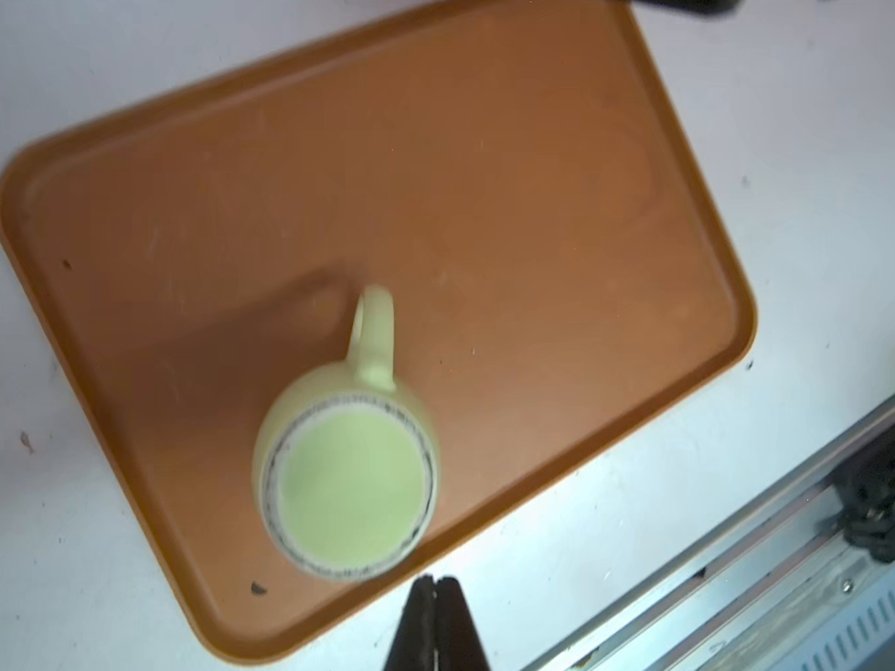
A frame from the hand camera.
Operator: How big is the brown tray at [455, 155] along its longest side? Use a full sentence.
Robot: Along its longest axis, the brown tray at [455, 155] measures 38.5 cm.
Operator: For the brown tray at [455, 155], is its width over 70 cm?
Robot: no
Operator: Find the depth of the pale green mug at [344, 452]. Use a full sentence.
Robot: The pale green mug at [344, 452] lies at roughly 14.7 cm from the camera.
